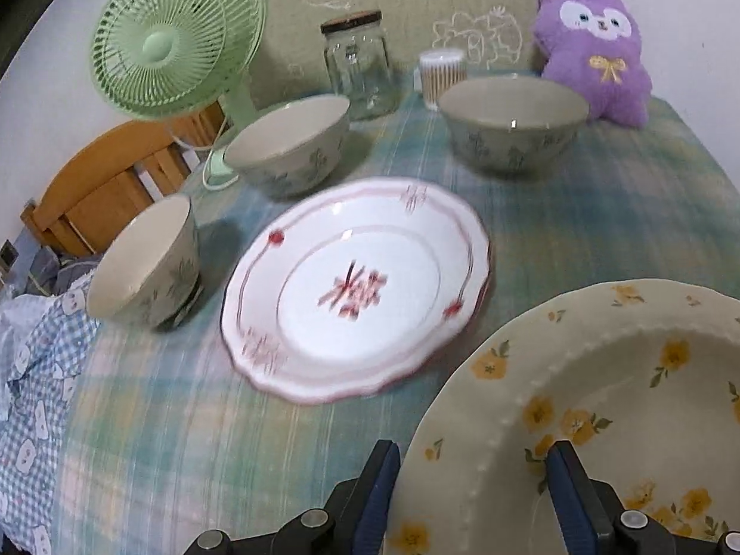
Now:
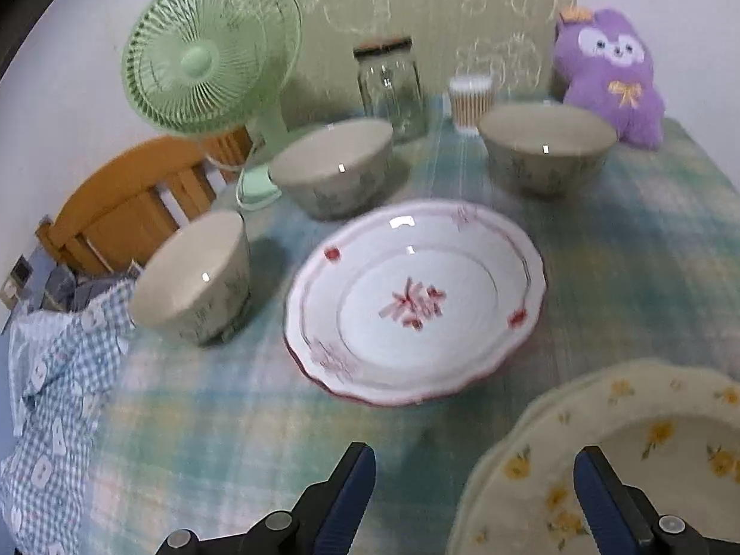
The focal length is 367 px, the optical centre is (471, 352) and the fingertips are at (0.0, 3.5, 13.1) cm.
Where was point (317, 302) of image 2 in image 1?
[256, 290]
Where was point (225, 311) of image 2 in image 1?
[172, 299]
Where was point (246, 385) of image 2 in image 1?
[191, 374]
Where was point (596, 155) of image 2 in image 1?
[563, 130]
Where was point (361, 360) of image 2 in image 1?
[292, 351]
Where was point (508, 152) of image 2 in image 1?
[467, 127]
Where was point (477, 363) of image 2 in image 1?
[402, 358]
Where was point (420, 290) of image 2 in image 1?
[361, 275]
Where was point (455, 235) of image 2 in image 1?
[402, 216]
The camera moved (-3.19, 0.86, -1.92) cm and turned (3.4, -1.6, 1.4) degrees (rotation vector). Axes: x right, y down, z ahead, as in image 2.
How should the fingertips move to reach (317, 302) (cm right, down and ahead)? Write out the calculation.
In image 1: (256, 290)
Lens distortion: too large to triangulate
Depth by eye: about 24.3 cm
Right of the camera: about -11.0 cm
Down from the camera: about -3.5 cm
Offset = (right, down, depth) - fingertips = (-11.0, -3.5, 24.3) - (0.0, 3.5, 13.1) = (-11.0, -7.0, 11.2) cm
Would the fingertips close on that exact spot? no
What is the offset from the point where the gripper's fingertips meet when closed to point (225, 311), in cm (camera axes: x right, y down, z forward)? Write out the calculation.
In image 1: (172, 299)
Lens distortion: too large to triangulate
Depth by eye: about 22.8 cm
Right of the camera: about -18.4 cm
Down from the camera: about -3.0 cm
Offset = (right, down, depth) - fingertips = (-18.4, -3.0, 22.8) - (0.0, 3.5, 13.1) = (-18.4, -6.5, 9.7) cm
Would the fingertips close on that exact spot? no
